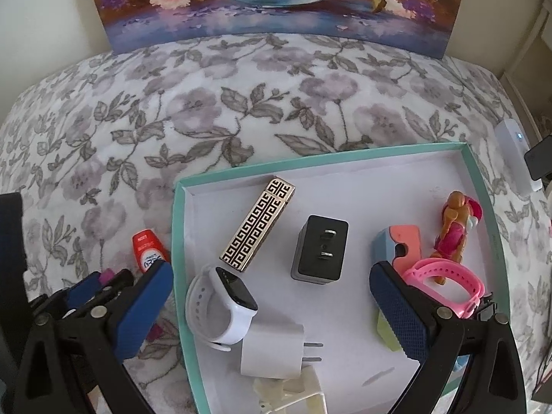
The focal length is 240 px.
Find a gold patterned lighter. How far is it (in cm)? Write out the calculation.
Location: (257, 225)
Opposite edges: (230, 266), (285, 181)
Size in the image = √((285 − 230)² + (266 − 181)²) = 101 px
Real size ≈ 8.1 cm
Distance from the camera = focal length × real size / size in the image = 240 × 8.1 / 101 = 19.2 cm
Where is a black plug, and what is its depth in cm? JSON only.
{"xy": [319, 247], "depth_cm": 13.9}
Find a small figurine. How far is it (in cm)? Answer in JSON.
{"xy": [454, 225], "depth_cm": 15.1}
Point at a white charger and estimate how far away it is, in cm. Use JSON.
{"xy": [273, 348], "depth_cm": 13.7}
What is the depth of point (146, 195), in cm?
21.6
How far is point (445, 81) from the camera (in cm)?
26.3
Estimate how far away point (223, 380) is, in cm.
14.9
